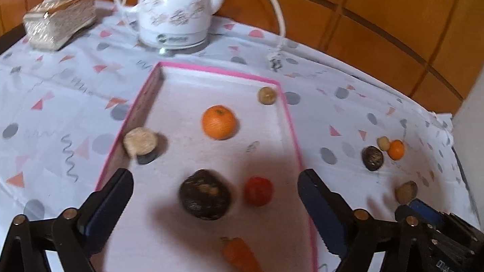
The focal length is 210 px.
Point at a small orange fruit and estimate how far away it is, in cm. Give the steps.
Pixel: (219, 122)
Endpoints: (203, 114), (235, 130)
Size in pixels = √((235 - 203)² + (130 - 114)²) = 36 px
Actual size ≈ 4.0 cm
Distance from the camera = focal length · actual size / size in pixels = 210 · 4.0 / 36 = 23.3 cm
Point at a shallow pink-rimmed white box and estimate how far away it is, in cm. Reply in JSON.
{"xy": [161, 261], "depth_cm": 13.5}
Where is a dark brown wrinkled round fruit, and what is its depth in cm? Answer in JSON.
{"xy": [204, 196], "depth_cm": 16.2}
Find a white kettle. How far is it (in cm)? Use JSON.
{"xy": [174, 9], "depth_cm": 32.3}
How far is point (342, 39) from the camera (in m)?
0.440
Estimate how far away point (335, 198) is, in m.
0.076
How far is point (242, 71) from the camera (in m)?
0.341
